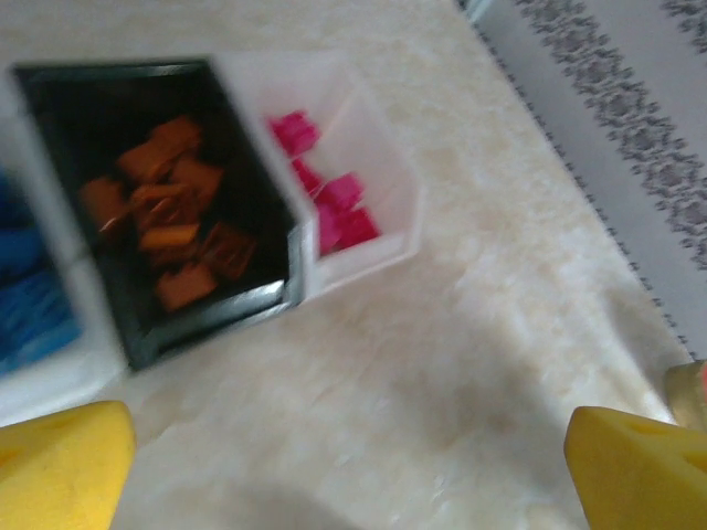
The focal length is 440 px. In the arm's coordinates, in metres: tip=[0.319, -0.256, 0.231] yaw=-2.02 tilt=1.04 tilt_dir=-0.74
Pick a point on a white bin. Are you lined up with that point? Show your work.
White bin: at (54, 375)
Where the gripper would land if lowered vertically: (188, 481)
Offset right in the image ≈ -0.081 m
Offset up in the image ≈ 0.043 m
Image right, in the arm's axes = (cos(yaw), sin(yaw)) = (cos(-2.02), sin(-2.02)) = (-0.434, -0.901)
Image up, in the arm's axes = (-sin(yaw), cos(yaw)) = (0.901, -0.434)
Move = offset right × image right + offset up × image up = -0.081 × (-0.434, -0.901) + 0.043 × (0.901, -0.434) = (0.074, 0.054) m
Goal = tip + move = (0.319, -0.256) + (0.074, 0.054) = (0.393, -0.202) m
Length of the move = √(0.074² + 0.054²) = 0.092 m
Lined up (within 0.02 m)? 0.092 ≥ 0.02, so no
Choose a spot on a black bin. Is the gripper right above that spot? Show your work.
Black bin: at (217, 317)
Where the gripper would land if lowered vertically: (188, 481)
Offset right in the image ≈ -0.006 m, ignoring height (the point only appears right of the landing spot because of the viewpoint)
Offset up in the image ≈ 0.090 m
Image right, in the arm's axes = (cos(yaw), sin(yaw)) = (cos(-2.02), sin(-2.02)) = (-0.434, -0.901)
Image up, in the arm's axes = (-sin(yaw), cos(yaw)) = (0.901, -0.434)
Move = offset right × image right + offset up × image up = -0.006 × (-0.434, -0.901) + 0.090 × (0.901, -0.434) = (0.084, -0.034) m
Goal = tip + move = (0.319, -0.256) + (0.084, -0.034) = (0.403, -0.290) m
Length of the move = √(0.084² + (-0.034)²) = 0.091 m
Lined up (within 0.02 m)? 0.091 ≥ 0.02, so no
